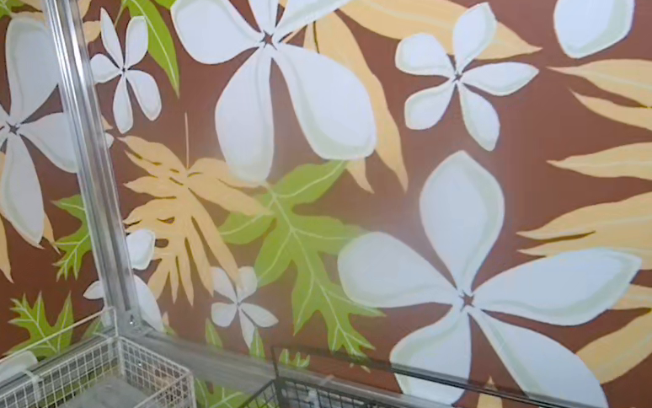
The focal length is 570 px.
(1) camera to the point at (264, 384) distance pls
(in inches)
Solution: 24.8 in
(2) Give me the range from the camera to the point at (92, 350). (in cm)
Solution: 71.1 cm
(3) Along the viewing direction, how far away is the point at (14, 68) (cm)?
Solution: 64.1 cm
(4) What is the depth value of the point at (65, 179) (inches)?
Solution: 27.8 in
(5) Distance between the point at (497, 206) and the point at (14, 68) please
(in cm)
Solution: 55.9 cm
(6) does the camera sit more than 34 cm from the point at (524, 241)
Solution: yes
